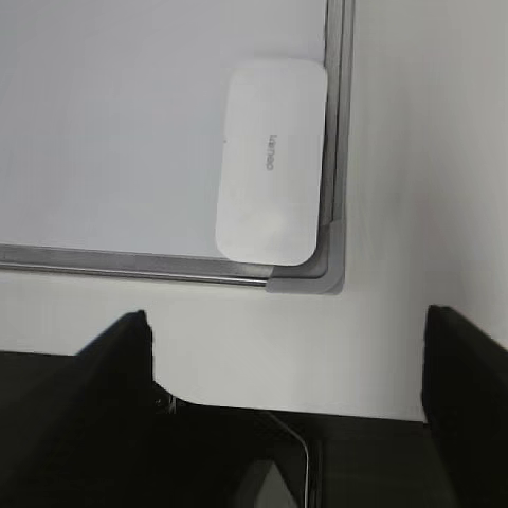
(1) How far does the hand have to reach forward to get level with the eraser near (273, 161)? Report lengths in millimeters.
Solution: Around 200 mm
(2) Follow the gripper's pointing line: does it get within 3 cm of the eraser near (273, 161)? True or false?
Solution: True
